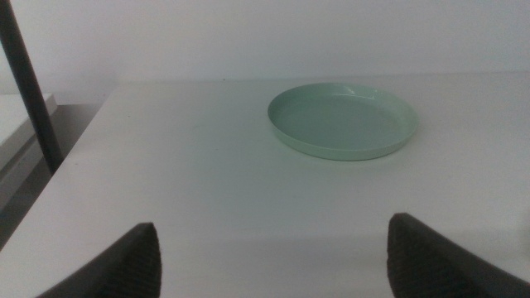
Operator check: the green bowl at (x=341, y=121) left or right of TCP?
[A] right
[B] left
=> A
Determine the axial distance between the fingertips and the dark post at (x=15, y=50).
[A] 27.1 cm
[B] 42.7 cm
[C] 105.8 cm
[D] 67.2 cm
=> A
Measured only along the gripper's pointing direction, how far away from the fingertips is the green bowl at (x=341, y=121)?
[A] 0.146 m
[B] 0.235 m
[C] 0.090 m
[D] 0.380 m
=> D
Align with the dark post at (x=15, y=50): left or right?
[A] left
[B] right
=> A
